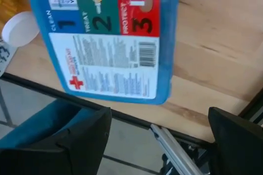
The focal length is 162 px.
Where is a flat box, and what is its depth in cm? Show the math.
Position in the image: (108, 47)
Edges: (49, 52), (173, 52)
Size in the image = 173 - 49 = 124 px
Real size: about 13.3 cm
Depth = focal length * real size / size in the image = 162 * 13.3 / 124 = 17.4 cm
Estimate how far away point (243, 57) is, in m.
0.186
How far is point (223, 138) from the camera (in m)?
0.090
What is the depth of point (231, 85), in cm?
20.9
